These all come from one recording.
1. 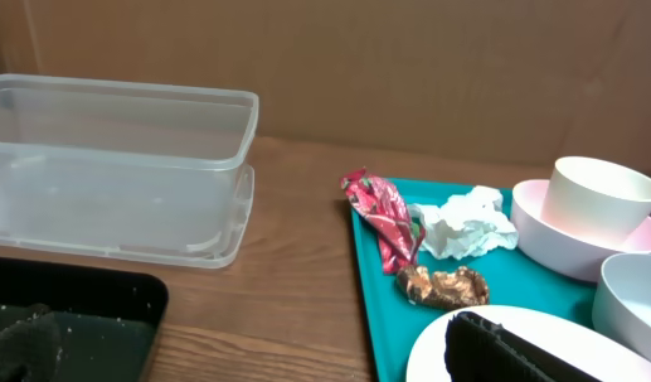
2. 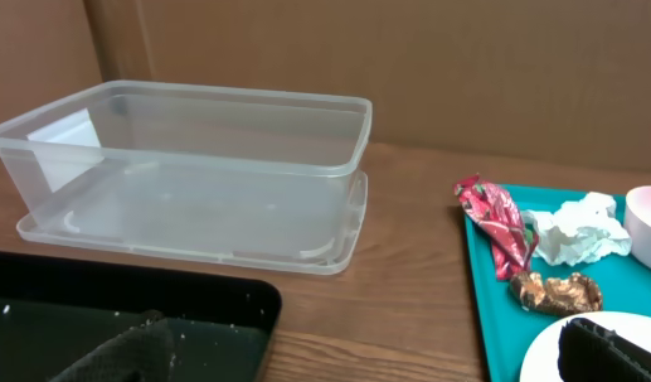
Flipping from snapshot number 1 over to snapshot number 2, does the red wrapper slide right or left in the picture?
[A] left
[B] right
[B] right
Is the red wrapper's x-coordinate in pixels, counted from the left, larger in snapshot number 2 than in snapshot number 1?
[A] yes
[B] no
[A] yes
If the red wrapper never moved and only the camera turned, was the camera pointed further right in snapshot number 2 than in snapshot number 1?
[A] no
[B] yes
[A] no
